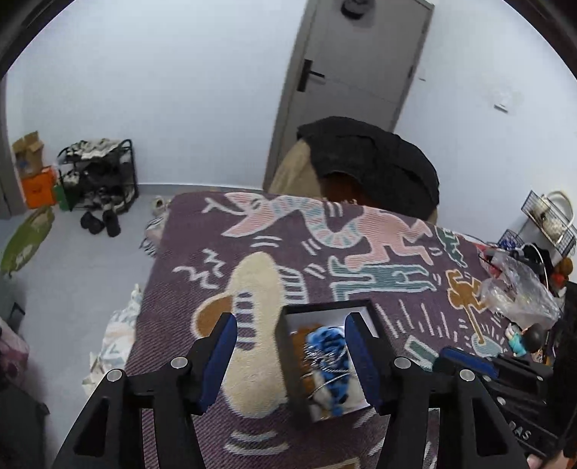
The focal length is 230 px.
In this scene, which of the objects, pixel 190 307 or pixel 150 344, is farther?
pixel 190 307

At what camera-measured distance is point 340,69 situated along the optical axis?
1.239 m

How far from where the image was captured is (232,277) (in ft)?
0.979

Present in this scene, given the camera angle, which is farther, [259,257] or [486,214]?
[486,214]

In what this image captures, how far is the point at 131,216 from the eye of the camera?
138.6 centimetres

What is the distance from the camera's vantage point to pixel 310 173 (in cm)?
59.7

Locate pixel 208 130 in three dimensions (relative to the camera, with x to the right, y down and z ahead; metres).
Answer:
(-0.533, -0.714, 1.404)

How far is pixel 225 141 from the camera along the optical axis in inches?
58.48

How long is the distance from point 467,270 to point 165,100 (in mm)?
1741

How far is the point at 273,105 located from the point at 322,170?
1074 mm

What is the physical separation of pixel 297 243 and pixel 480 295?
0.420 m

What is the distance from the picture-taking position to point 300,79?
4.152 feet

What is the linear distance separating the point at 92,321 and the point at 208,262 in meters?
1.042

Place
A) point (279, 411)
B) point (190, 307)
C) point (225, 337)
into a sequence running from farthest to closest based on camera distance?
1. point (190, 307)
2. point (279, 411)
3. point (225, 337)

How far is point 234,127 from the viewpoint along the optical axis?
1.430 meters

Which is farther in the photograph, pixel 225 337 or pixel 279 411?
pixel 279 411

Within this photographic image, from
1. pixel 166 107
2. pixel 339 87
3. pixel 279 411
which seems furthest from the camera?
pixel 339 87

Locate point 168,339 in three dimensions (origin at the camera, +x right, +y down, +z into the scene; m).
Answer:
(-0.127, 0.107, 0.204)

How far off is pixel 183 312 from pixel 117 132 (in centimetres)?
169.2

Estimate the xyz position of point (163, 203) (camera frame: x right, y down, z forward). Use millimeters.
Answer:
(-864, -229, 1451)

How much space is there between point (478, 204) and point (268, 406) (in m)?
1.227

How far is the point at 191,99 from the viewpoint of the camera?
4.068 ft

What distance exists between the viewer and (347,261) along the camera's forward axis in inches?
14.67
